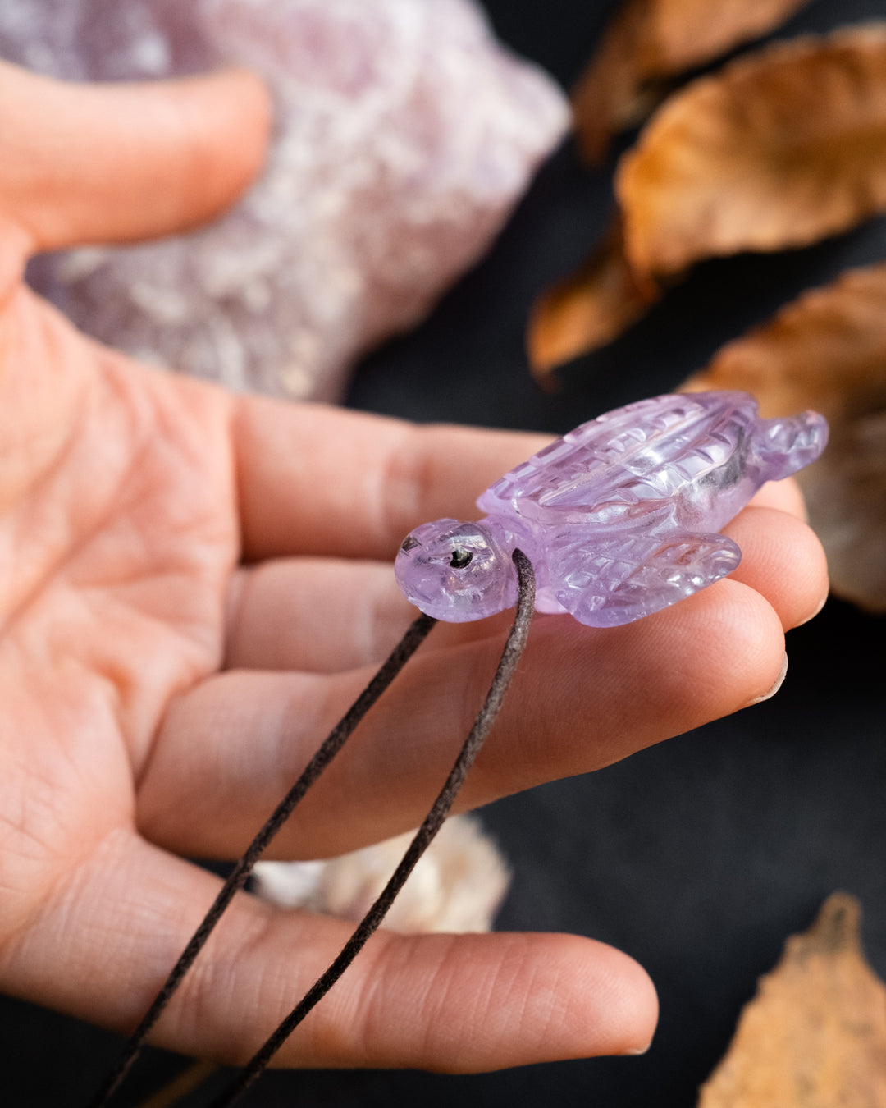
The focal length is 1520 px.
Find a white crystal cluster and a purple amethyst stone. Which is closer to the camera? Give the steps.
White crystal cluster: at (426, 893), depth ≈ 20.1 cm
Purple amethyst stone: at (614, 512), depth ≈ 15.3 cm
Depths: 15.3 < 20.1
Closer to the camera: purple amethyst stone
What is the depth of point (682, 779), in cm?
20.7
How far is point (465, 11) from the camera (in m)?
0.28
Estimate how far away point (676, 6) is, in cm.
24.8
